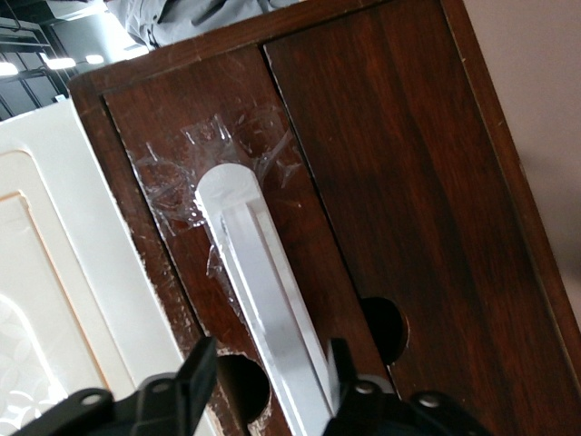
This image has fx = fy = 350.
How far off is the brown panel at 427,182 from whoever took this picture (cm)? About 19.5 centimeters from the camera.
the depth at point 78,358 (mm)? Its depth is about 176 millimeters.
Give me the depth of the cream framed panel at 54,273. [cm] I'd estimate 17.2 centimeters.
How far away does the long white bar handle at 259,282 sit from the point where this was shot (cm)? Roughly 15.5 centimeters from the viewpoint.
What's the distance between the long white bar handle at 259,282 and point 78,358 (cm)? 10.4 centimeters
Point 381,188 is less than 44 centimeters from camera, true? Yes
